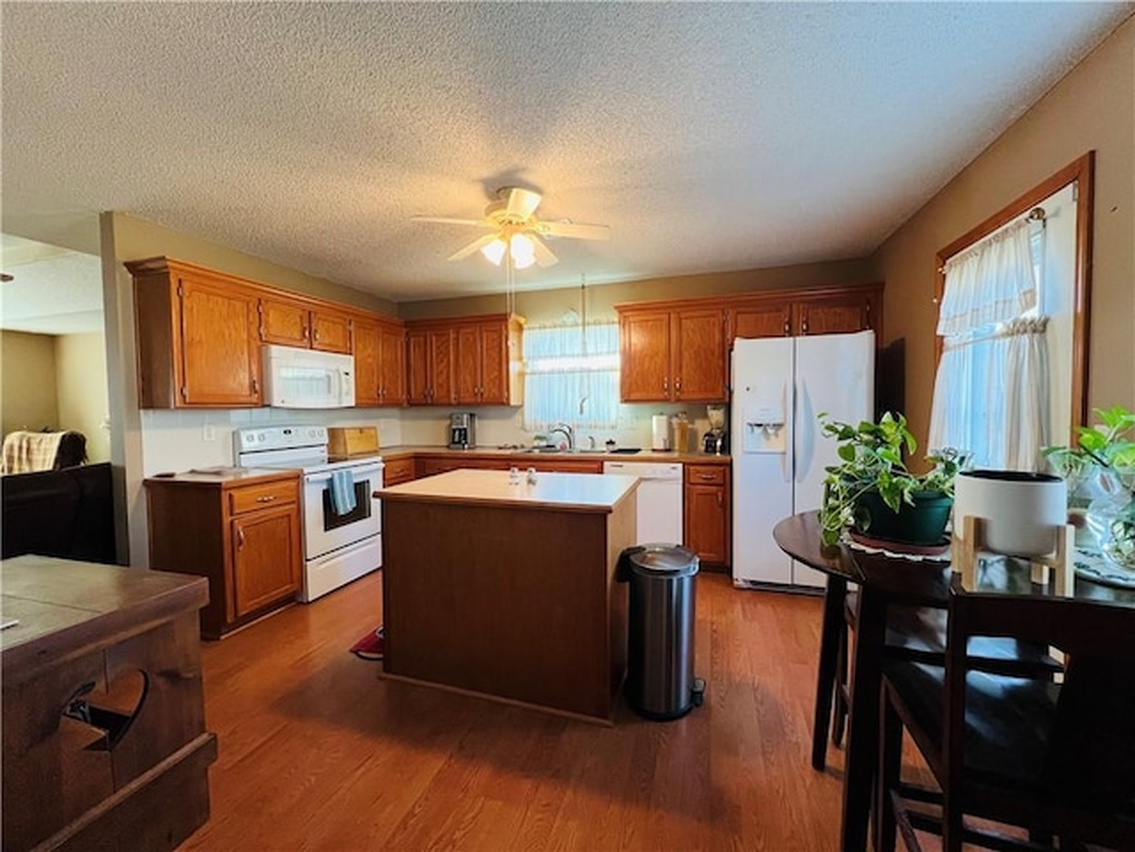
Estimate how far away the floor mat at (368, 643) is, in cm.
269.1
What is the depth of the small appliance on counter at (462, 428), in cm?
509.8
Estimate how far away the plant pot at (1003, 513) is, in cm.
103.8
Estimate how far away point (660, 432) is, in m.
4.363
